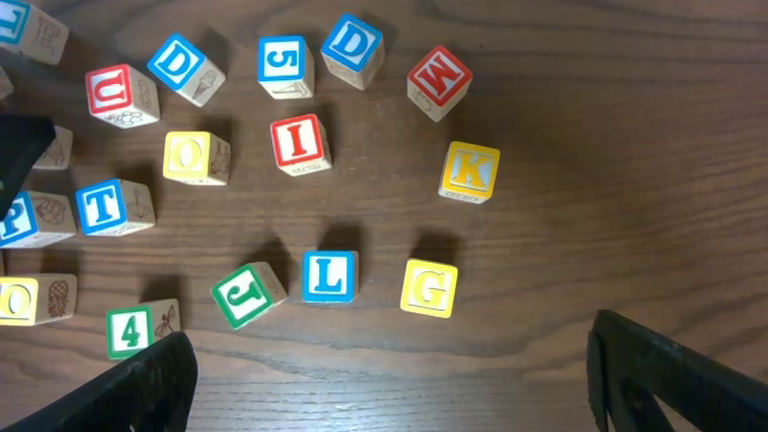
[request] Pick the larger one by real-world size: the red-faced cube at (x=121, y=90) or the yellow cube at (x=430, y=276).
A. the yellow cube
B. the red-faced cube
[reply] B
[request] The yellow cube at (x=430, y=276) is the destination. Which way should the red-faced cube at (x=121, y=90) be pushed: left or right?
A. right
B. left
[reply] A
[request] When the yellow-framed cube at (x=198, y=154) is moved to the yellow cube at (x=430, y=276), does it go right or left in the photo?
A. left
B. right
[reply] B
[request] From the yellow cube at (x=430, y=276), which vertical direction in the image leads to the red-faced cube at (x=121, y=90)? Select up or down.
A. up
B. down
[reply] A
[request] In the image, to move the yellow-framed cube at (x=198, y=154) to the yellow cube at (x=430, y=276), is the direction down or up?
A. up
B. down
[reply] B
